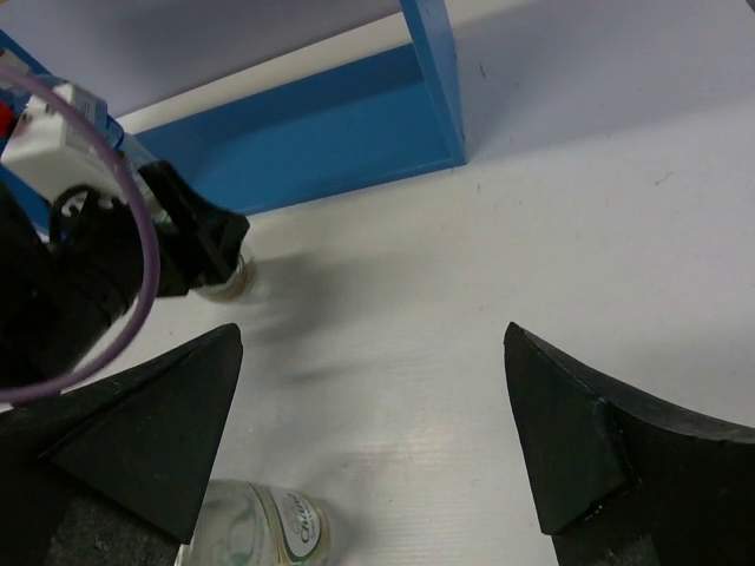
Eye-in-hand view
How far from the tips of my gripper is the bottle at (x=250, y=525) (mm)? Number only.
=> 172
